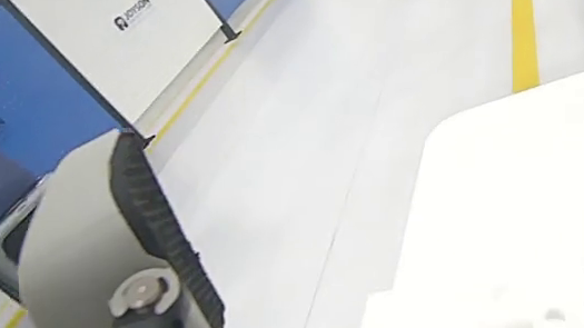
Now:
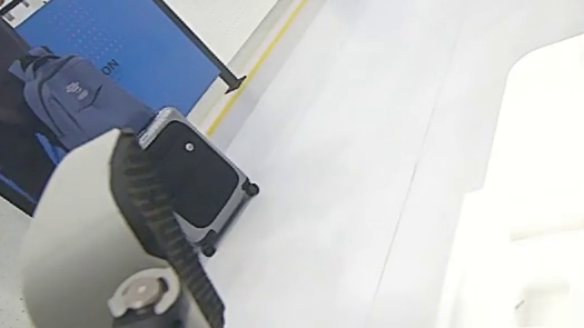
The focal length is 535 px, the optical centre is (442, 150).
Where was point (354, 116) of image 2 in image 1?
[269, 180]
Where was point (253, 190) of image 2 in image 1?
hidden
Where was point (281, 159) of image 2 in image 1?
[187, 228]
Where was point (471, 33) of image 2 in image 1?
[395, 94]
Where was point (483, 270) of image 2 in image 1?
out of view
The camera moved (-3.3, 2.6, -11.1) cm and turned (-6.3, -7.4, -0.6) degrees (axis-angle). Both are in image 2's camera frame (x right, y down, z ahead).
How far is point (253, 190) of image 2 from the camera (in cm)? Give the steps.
In image 1: hidden, so can't triangulate
Depth by eye: about 234.8 cm
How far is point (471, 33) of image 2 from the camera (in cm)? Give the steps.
In image 1: (395, 94)
Lens distortion: small
Without the rotation = (395, 94) rotated by (6.3, 7.4, 0.6) degrees = (465, 34)
Disparity in x = 465 - 471 = -6 px, too small to triangulate
Depth by eye: about 240.2 cm
